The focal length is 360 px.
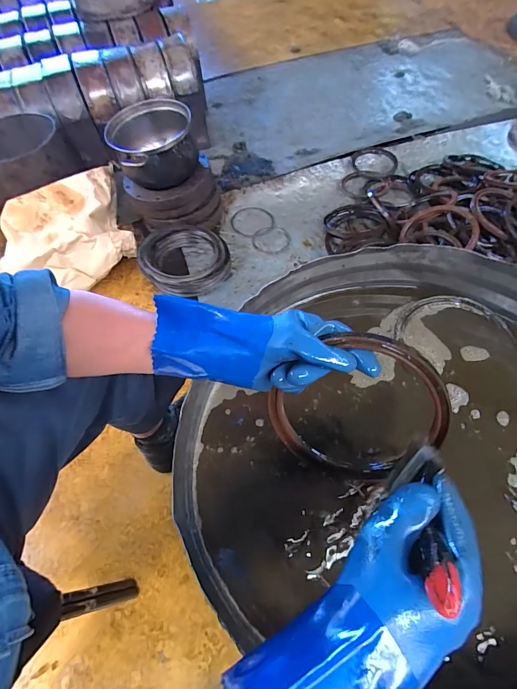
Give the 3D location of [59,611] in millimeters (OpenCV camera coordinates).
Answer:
(-271, 365, 479)

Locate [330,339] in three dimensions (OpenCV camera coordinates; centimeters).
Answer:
(7.1, -0.4, 35.1)

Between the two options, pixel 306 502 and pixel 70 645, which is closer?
pixel 306 502

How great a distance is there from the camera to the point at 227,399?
503 mm

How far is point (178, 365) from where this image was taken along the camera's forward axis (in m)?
0.35

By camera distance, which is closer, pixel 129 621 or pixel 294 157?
pixel 129 621

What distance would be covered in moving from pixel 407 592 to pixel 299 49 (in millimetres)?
2197

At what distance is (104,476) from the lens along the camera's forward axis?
2.485ft

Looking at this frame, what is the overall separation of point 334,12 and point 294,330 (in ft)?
8.57

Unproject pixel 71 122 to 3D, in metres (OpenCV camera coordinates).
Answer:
(-0.583, -0.692, 1.177)

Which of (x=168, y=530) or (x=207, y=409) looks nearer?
(x=207, y=409)

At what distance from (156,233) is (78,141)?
0.52 metres

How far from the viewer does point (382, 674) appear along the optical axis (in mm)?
207

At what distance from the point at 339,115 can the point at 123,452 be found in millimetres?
1456

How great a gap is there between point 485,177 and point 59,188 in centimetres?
120.9

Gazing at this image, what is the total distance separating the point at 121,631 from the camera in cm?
61.6

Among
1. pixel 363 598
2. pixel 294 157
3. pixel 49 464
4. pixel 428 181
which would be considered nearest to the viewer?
pixel 363 598

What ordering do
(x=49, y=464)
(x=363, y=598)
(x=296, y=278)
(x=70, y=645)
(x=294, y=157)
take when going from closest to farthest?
(x=363, y=598), (x=49, y=464), (x=296, y=278), (x=70, y=645), (x=294, y=157)

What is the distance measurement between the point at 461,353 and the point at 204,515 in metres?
0.43

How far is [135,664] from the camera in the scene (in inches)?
23.12

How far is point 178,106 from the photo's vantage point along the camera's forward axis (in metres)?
0.94

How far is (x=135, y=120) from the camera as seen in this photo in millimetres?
979

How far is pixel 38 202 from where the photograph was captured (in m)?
0.96
